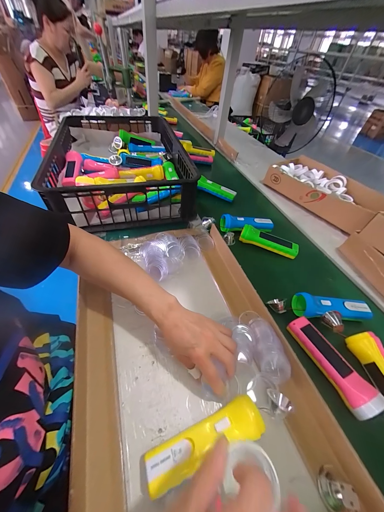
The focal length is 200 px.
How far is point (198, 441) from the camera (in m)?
0.241
